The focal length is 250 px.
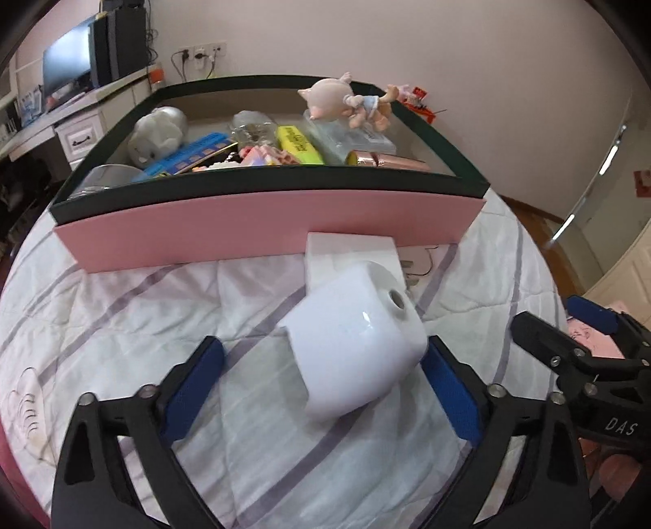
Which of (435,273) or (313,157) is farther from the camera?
(313,157)

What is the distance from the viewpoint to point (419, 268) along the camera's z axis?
154mm

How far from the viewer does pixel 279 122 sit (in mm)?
258

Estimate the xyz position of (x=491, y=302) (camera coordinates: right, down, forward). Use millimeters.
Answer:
(121, 24, 145)

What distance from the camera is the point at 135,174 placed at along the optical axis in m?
0.11

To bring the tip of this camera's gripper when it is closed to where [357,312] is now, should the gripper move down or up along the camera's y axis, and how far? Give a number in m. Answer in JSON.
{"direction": "up", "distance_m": 0.020}

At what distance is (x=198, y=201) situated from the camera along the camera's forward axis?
104 millimetres

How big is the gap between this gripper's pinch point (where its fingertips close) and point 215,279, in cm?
6.4

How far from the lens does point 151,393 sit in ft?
0.21

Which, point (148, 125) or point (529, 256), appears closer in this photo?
point (148, 125)

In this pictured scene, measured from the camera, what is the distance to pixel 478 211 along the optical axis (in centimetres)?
15.1

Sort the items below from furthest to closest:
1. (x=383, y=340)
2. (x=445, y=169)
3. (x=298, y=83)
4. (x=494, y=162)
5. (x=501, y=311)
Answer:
(x=494, y=162)
(x=298, y=83)
(x=445, y=169)
(x=501, y=311)
(x=383, y=340)

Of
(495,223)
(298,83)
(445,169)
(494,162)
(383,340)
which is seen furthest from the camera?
(494,162)

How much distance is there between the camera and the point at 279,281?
13.6 centimetres

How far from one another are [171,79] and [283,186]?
1.40 metres

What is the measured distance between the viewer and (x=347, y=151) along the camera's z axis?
178 mm

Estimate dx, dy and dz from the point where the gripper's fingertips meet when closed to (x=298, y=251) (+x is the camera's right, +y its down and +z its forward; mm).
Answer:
(-12, -44, 15)

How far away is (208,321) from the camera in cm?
11.5

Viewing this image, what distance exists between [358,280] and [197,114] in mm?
301

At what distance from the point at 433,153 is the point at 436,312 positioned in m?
0.14

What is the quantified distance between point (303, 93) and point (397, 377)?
0.715 feet

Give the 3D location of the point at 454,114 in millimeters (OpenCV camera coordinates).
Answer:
(817, -931, 1145)

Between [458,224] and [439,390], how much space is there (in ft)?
0.39

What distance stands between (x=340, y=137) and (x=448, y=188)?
0.318ft

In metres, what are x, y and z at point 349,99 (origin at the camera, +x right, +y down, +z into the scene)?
(0.023, -0.131, 0.163)

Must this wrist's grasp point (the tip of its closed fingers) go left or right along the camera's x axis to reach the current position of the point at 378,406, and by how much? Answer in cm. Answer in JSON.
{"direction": "right", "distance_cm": 2.8}

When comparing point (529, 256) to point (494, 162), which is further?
point (494, 162)
